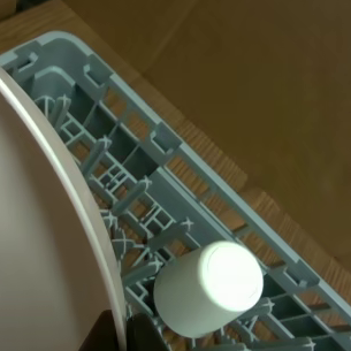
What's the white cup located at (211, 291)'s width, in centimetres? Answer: The white cup located at (211, 291) has a width of 6.5 centimetres.
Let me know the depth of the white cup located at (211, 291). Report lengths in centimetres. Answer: From where the picture was taken, the white cup located at (211, 291) is about 28.7 centimetres away.
